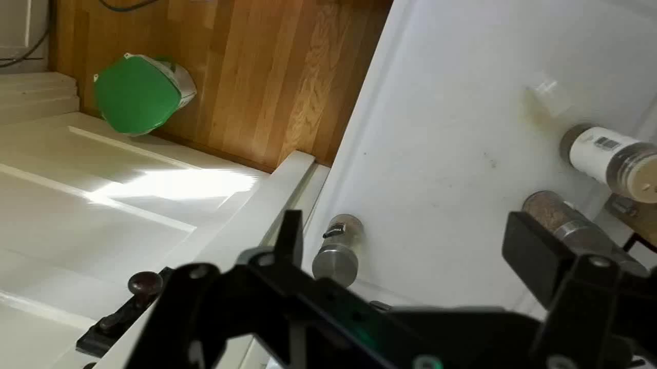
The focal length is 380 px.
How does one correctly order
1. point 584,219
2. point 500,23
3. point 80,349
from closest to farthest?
point 584,219, point 500,23, point 80,349

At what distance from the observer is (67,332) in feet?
2.060

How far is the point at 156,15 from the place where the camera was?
4.708ft

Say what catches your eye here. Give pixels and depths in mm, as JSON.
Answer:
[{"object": "dark knob", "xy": [145, 283], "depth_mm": 684}]

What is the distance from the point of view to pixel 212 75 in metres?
1.484

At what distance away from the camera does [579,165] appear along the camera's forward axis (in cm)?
36.1

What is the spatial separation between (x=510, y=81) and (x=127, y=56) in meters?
1.273

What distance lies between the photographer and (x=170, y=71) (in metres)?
1.321

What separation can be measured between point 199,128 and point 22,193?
0.708 metres

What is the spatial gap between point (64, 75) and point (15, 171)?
0.701 meters

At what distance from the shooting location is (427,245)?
17.47 inches

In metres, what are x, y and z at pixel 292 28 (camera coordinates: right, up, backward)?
(-0.141, 0.579, -1.384)

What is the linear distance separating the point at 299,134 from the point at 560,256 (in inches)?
56.22

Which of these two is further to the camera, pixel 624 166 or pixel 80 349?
pixel 80 349

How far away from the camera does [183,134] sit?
1588mm

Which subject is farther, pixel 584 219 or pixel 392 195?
pixel 392 195

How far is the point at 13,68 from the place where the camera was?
1.363 metres

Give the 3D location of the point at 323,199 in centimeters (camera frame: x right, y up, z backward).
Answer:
(-1.0, -1.6, -44.7)
